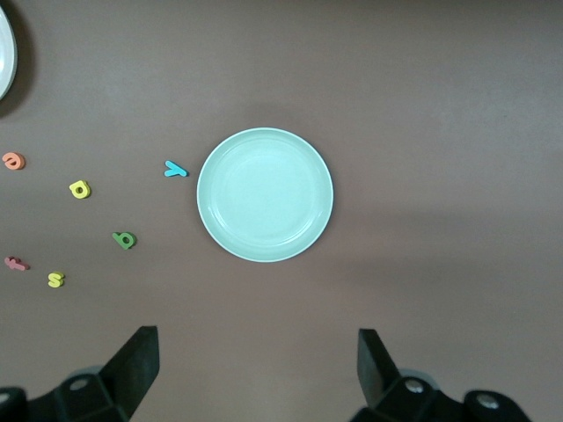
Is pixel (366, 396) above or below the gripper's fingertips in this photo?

below

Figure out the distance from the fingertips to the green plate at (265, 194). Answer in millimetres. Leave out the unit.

362

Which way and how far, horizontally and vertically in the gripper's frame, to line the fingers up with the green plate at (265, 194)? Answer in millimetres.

14 left; 45 up

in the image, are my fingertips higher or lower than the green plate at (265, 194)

lower

